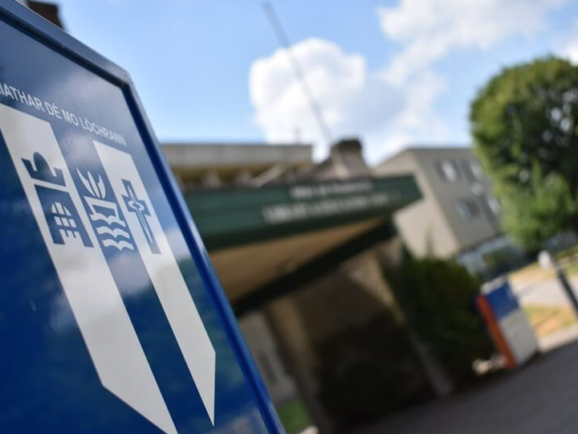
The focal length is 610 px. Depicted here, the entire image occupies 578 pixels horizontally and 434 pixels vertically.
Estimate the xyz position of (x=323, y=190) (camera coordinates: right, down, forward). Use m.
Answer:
(0.59, -0.44, 10.23)

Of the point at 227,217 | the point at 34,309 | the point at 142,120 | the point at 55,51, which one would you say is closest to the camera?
the point at 34,309

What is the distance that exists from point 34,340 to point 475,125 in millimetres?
37981

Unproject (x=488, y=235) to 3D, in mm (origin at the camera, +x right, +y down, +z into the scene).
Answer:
(14839, 1404, 45627)

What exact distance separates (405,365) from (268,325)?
3.48 m

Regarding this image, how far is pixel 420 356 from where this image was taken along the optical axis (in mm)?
12658

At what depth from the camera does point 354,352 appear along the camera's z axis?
1330 centimetres

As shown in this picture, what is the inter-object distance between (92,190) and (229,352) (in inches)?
31.1

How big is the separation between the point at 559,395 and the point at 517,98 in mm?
30292

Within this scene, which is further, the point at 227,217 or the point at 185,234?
the point at 227,217

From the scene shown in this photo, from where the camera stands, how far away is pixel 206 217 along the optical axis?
7.72 meters

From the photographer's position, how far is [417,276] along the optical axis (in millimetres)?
11770

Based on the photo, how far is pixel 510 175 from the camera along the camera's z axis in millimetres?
36115

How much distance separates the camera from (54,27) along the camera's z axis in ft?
6.89

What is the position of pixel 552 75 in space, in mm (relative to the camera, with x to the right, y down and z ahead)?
(15001, -8064, 34972)

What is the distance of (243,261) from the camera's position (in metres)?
10.7

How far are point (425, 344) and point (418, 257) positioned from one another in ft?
5.68

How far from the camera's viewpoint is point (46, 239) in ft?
5.13

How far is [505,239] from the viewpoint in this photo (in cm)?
4751

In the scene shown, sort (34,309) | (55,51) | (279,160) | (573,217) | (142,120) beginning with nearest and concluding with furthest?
(34,309), (55,51), (142,120), (573,217), (279,160)

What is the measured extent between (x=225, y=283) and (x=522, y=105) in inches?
1115

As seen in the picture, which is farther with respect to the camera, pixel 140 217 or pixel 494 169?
pixel 494 169

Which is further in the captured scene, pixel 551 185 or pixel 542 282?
pixel 551 185
